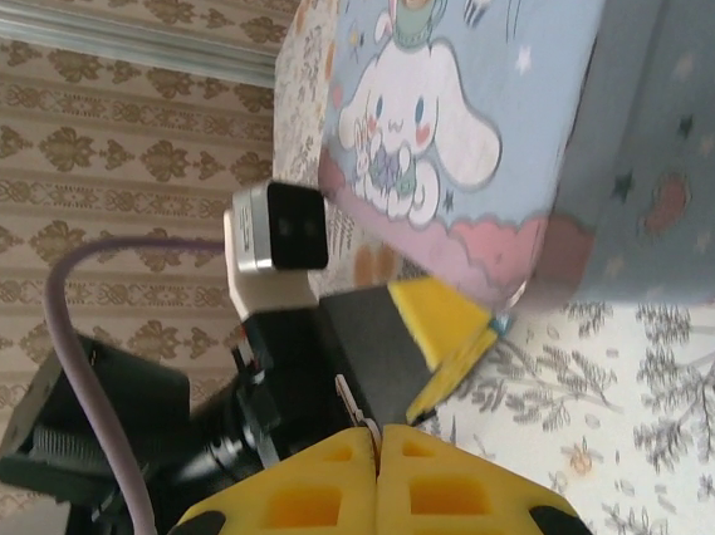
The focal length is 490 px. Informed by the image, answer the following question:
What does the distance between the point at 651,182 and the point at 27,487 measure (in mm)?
266

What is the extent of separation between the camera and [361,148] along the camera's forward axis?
0.19m

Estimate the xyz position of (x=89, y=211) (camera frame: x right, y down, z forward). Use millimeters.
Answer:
(-396, -83, 731)

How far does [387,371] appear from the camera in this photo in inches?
7.16

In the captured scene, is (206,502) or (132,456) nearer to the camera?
(206,502)

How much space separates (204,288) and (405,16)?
676 millimetres

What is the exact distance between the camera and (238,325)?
30.90 inches

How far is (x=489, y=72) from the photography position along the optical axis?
0.390 ft

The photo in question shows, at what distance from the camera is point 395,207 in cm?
16.5

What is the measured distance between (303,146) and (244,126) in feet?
0.96

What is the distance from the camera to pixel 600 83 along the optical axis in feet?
0.31

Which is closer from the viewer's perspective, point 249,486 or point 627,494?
point 249,486

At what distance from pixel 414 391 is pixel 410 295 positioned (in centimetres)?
3.4

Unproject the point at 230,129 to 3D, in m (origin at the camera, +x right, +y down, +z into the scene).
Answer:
(-0.212, -0.231, 0.824)

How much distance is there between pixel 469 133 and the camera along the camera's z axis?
0.13 meters

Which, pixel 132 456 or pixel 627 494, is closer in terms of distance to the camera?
pixel 627 494

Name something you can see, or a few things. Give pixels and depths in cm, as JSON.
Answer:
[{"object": "white cartoon dog", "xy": [402, 114], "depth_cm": 16.1}, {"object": "thin silver key", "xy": [354, 406], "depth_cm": 19.1}]

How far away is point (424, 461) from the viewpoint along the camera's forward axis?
0.248ft
